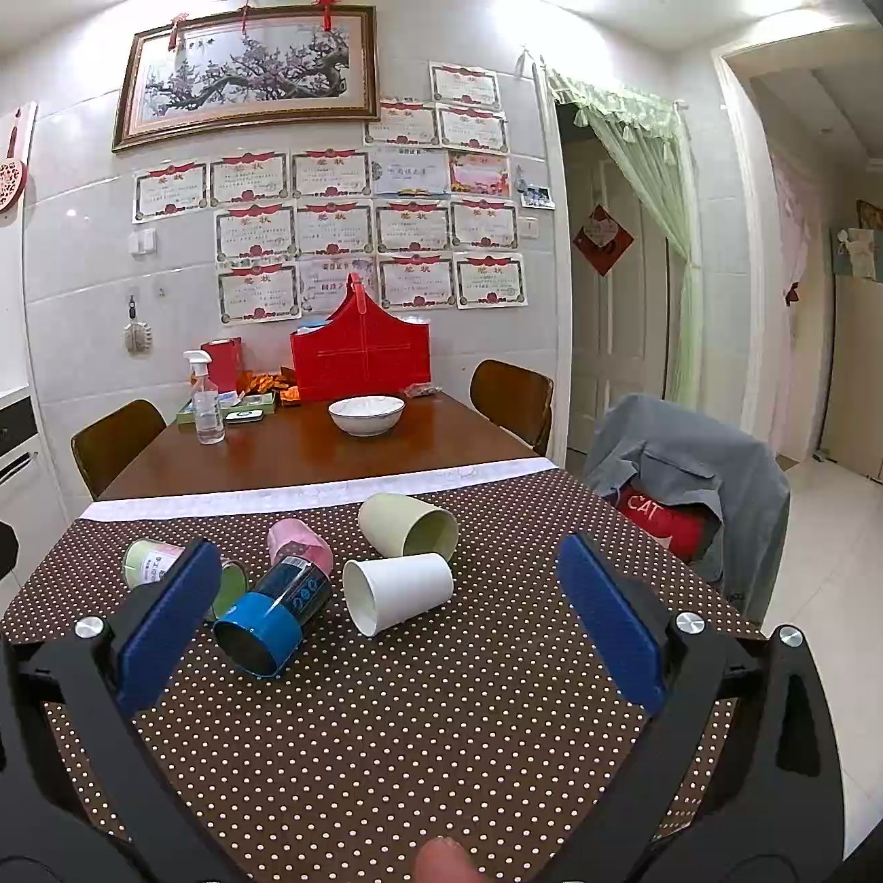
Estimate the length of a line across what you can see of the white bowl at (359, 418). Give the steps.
Actual span ≈ 15.0 cm
Edge pixels: (331, 416), (400, 416)
Span in the image = 400 - 331 = 69 px
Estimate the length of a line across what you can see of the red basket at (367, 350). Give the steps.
Actual span ≈ 42.1 cm
Edge pixels: (291, 341), (429, 328)
Span in the image = √((429 - 291)² + (341 - 328)²) = 139 px
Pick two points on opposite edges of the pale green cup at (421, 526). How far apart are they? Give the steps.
Actual span ≈ 11.5 cm
Edge pixels: (359, 523), (458, 529)
Span in the image = √((458 - 359)² + (529 - 523)²) = 99 px
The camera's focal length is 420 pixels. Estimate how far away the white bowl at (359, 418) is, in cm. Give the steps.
Distance = focal length × actual span / span in the image = 420 × 15.0 / 69 = 91.3 cm
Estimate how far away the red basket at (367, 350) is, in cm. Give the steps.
Distance = focal length × actual span / span in the image = 420 × 42.1 / 139 = 127.2 cm
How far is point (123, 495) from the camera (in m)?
0.645
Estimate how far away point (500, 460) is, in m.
0.739
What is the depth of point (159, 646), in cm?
7.2
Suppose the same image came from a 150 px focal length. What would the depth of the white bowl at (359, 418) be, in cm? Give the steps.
Distance = focal length × actual span / span in the image = 150 × 15.0 / 69 = 32.6 cm
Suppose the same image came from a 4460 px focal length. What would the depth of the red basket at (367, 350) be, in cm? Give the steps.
Distance = focal length × actual span / span in the image = 4460 × 42.1 / 139 = 1350.8 cm
